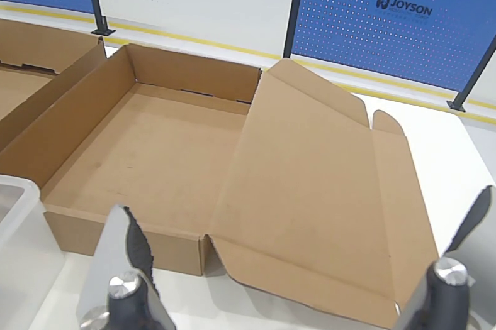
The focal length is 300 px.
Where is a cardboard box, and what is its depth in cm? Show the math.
Pixel: (305, 197)
Opposite edges: (35, 120), (426, 215)
Size in pixels = √((426 - 35)² + (215 - 120)²) = 402 px
Physical size ≈ 48.0 cm
Depth = focal length × physical size / size in pixels = 300 × 48.0 / 402 = 35.8 cm
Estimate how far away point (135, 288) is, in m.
0.081
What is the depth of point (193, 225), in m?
0.332
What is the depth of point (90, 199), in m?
0.330
